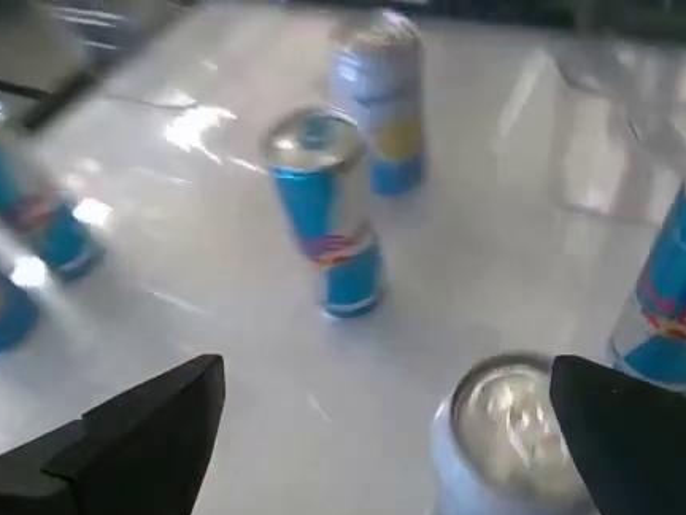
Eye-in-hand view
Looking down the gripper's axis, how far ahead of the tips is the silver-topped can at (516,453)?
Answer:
~4.8 centimeters
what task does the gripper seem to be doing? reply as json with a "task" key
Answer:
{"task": "reaching to pick up a can"}
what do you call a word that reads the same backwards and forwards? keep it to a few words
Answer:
a palindrome
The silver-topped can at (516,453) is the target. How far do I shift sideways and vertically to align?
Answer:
4.7 centimeters right and 5.6 centimeters down
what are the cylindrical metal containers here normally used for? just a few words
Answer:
holding drinks
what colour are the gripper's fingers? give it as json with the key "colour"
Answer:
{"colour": "black"}
